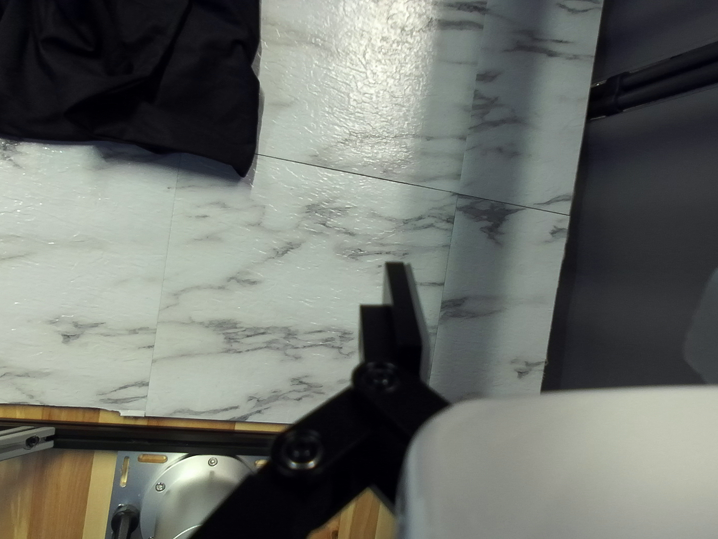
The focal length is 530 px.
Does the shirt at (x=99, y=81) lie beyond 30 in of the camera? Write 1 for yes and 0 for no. 0
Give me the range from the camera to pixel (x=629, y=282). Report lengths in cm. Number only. 60.3
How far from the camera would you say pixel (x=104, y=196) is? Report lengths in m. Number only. 0.488
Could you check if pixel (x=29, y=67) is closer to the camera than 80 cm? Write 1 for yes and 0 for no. 1
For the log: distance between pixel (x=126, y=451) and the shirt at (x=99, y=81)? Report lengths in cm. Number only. 35.5
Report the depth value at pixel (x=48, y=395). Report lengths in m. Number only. 0.484
